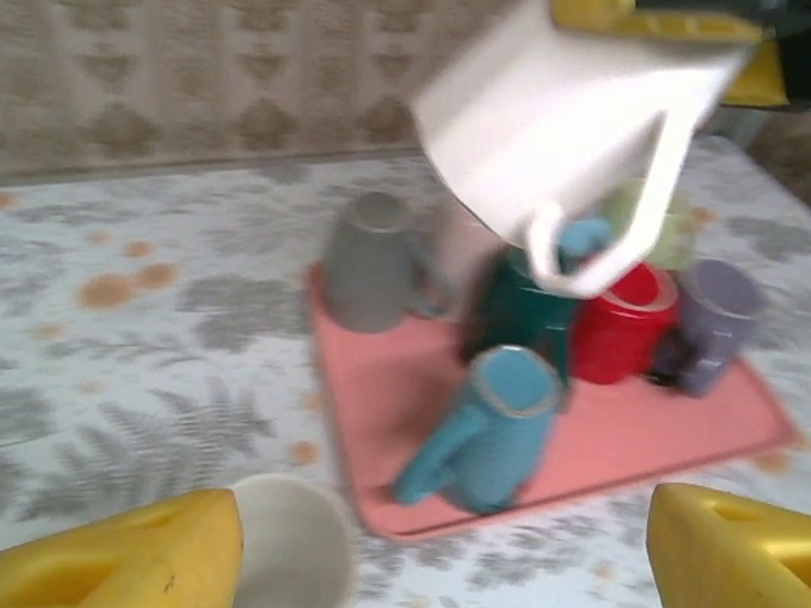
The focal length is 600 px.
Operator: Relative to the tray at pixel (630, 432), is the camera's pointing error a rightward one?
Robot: no
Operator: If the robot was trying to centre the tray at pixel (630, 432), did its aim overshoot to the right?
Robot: no
